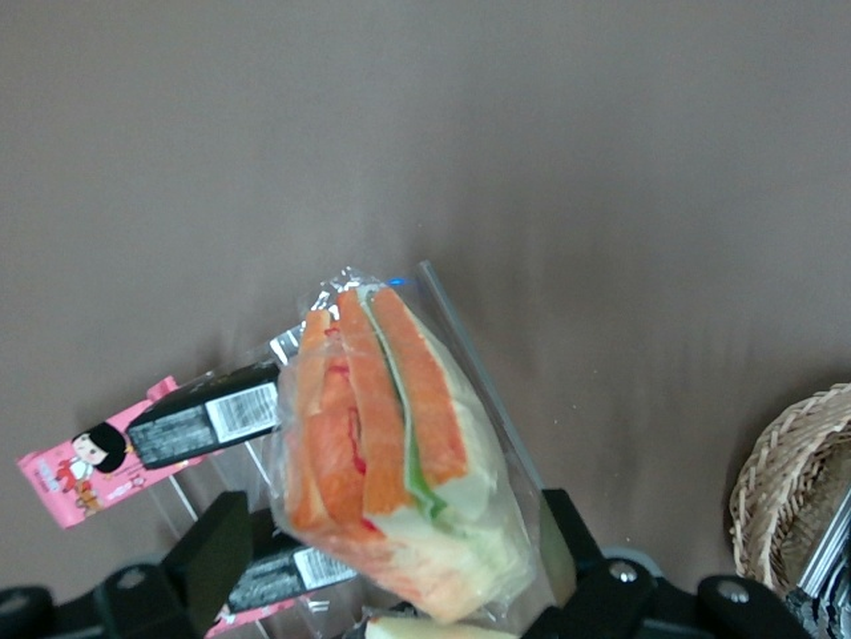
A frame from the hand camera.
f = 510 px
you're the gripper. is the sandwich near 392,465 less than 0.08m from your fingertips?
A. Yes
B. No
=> A
